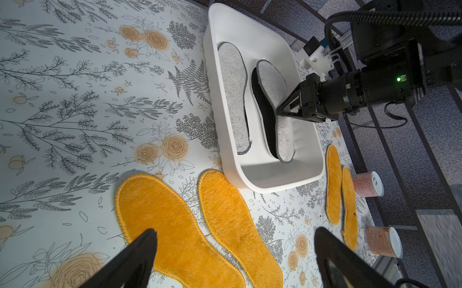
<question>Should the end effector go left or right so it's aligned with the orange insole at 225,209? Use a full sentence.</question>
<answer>To grasp the orange insole at 225,209, the jaws have to slide left.</answer>
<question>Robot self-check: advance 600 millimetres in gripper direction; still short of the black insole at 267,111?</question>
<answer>No.</answer>
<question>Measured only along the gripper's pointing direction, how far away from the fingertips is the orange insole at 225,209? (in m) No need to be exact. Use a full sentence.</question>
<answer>The gripper's remaining advance to be level with the orange insole at 225,209 is 0.14 metres.</answer>
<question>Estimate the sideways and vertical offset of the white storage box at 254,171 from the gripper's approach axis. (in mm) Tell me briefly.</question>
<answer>It's 43 millimetres to the right and 111 millimetres down.</answer>
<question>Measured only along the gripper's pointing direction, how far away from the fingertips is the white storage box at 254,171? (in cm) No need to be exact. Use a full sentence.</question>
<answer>In the gripper's forward direction, the gap from the tips to the white storage box at 254,171 measures 21 centimetres.</answer>
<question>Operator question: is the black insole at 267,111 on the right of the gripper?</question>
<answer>Yes.</answer>
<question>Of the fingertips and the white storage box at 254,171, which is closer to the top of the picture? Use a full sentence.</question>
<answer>The white storage box at 254,171 is closer to the top edge than the fingertips.</answer>
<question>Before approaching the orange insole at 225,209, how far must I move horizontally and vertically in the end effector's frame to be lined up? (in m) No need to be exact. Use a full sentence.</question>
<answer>It's 0.01 metres to the left and 0.13 metres down in the gripper's frame.</answer>
